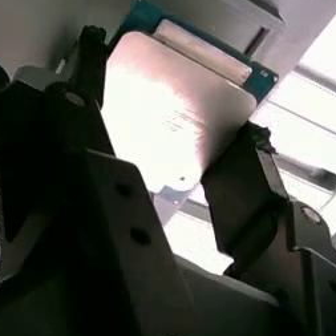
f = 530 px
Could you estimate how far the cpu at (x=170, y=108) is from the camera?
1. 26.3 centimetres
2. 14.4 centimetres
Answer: 2. 14.4 centimetres
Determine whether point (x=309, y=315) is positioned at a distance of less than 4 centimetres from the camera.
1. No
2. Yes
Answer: 1. No
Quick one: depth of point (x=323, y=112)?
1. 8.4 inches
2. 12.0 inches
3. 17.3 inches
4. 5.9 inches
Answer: 1. 8.4 inches
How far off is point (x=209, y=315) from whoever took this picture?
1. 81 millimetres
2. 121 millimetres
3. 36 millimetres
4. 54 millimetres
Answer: 1. 81 millimetres
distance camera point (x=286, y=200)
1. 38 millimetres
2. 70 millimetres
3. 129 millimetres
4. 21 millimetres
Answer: 3. 129 millimetres
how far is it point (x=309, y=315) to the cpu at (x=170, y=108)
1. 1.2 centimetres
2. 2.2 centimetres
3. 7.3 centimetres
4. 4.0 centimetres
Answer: 3. 7.3 centimetres
